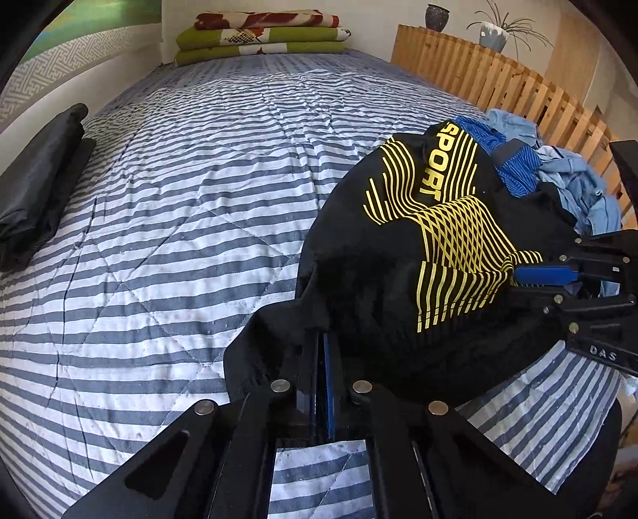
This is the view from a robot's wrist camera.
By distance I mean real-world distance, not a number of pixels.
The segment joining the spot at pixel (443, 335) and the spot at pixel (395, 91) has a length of 62cm.
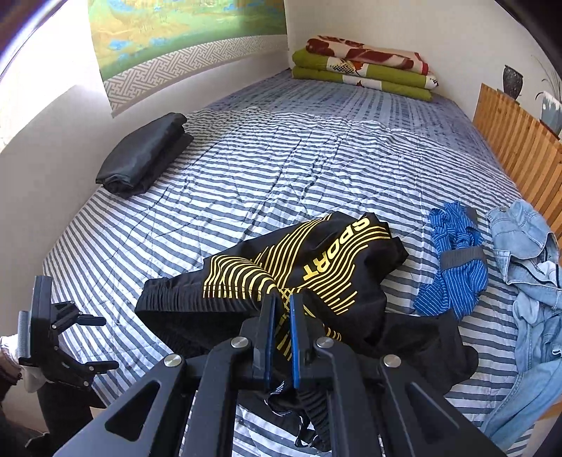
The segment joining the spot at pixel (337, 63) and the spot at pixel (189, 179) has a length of 113cm.
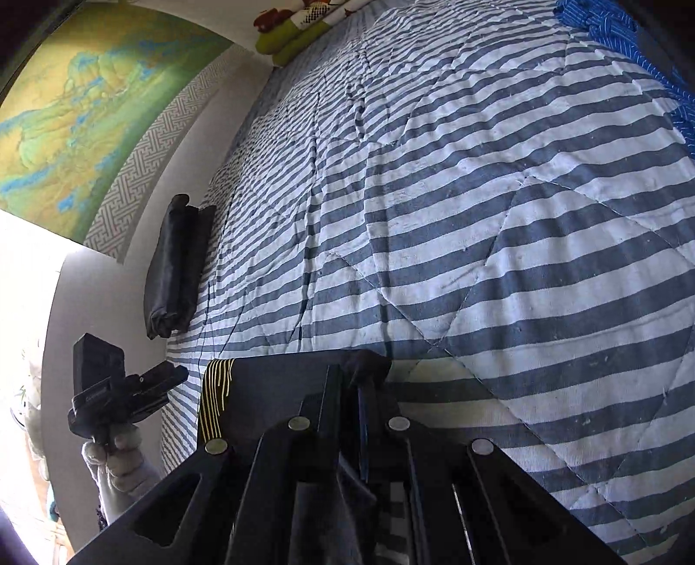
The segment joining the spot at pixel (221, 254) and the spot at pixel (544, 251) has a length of 42cm.
